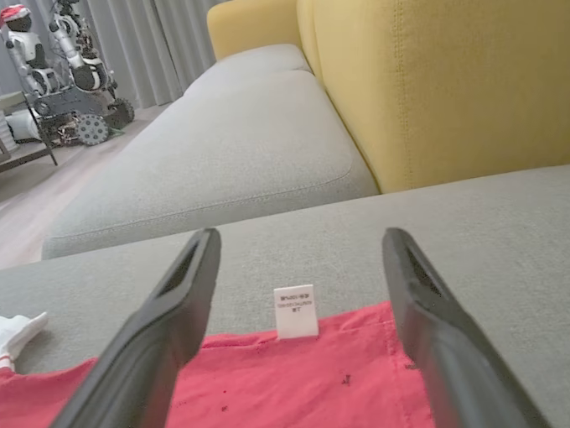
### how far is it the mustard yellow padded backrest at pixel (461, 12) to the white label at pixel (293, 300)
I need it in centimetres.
40.2 cm

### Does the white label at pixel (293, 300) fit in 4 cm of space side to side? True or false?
true

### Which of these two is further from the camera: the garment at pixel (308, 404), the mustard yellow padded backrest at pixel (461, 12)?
the mustard yellow padded backrest

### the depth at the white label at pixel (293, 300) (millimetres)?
292 mm

